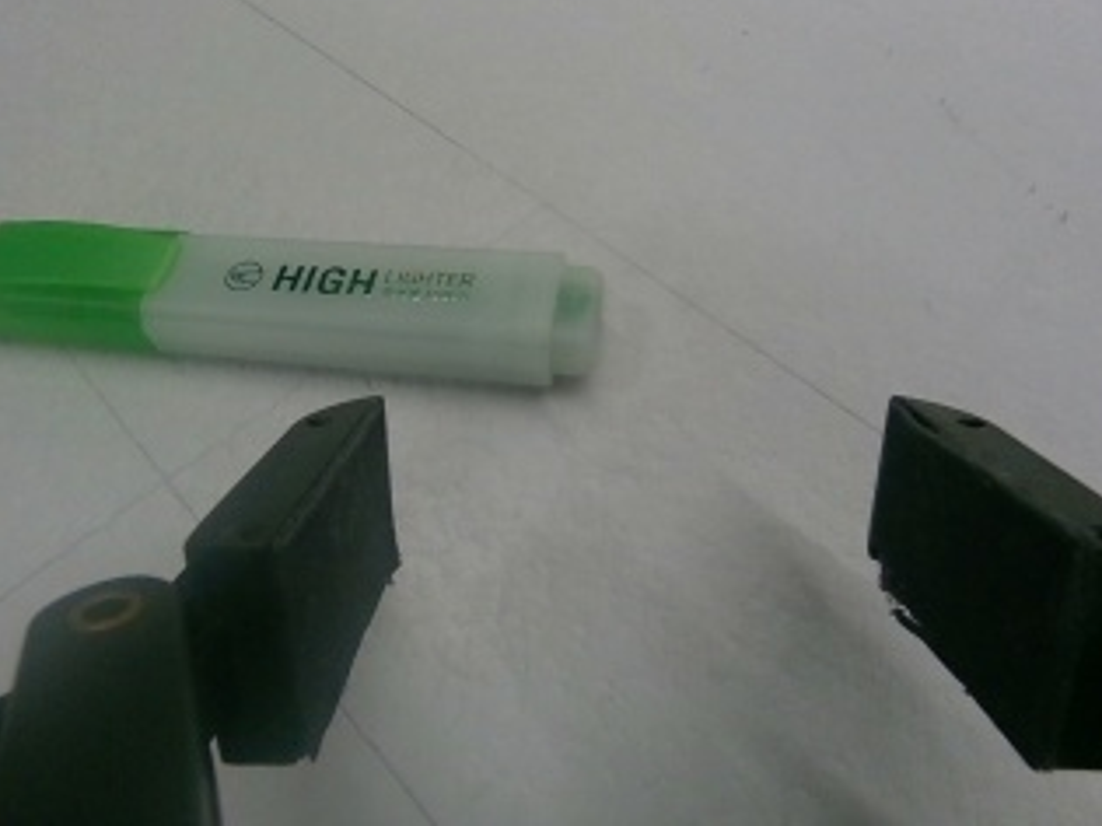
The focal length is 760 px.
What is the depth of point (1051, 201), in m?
0.166
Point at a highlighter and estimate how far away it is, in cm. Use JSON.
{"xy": [467, 313], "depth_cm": 13.3}
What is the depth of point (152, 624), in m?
0.062
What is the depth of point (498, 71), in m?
0.195
